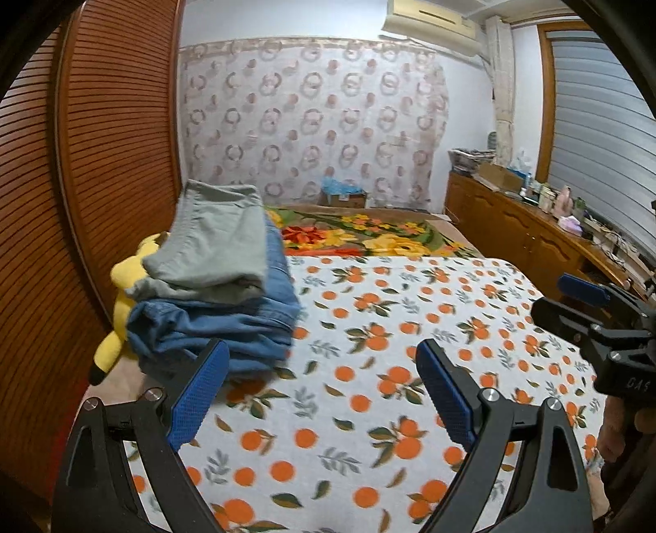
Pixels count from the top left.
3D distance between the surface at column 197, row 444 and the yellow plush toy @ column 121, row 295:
0.50 metres
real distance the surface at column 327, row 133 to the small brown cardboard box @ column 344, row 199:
0.59 metres
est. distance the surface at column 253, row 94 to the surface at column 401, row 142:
1.31 metres
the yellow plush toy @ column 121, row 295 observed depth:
0.49 metres
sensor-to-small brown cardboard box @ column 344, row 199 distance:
1.90 metres
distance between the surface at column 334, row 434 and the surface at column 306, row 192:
2.08 metres
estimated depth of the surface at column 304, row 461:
0.18 metres
